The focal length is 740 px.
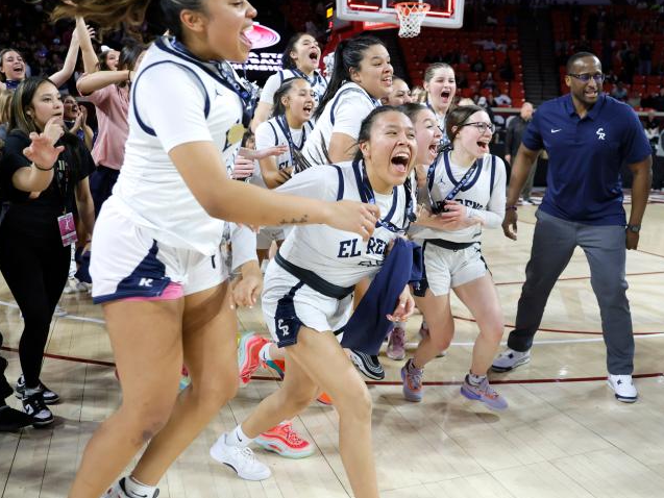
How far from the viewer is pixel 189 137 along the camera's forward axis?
1908 mm

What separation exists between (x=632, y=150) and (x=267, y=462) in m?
2.65

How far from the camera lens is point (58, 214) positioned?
377 centimetres

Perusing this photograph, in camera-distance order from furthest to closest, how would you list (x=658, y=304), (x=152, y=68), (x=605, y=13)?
(x=605, y=13) → (x=658, y=304) → (x=152, y=68)

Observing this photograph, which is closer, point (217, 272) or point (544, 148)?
point (217, 272)

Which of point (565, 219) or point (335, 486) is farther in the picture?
point (565, 219)

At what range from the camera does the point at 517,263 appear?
8.18 metres

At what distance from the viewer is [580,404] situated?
4027 millimetres

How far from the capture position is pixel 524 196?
13.7m

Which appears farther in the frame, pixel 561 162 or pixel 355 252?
pixel 561 162

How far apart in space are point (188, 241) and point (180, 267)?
0.09 meters

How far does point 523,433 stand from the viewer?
3.64 meters

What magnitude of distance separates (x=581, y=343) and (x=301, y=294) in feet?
10.4

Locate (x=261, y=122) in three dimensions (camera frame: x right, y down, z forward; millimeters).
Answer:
(-563, -1012, 5990)

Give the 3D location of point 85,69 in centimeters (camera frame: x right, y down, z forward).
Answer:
(-171, -125, 531)

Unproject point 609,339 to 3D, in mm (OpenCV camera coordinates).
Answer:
(1616, 525, 4200)

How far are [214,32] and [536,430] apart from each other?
102 inches

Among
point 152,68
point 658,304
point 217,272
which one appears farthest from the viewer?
point 658,304

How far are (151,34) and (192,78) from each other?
1.30ft

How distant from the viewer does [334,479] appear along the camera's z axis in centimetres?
317

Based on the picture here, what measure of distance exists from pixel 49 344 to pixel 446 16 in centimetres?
892

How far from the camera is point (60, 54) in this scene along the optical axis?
62.7ft

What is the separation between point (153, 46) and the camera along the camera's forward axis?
2.11 meters
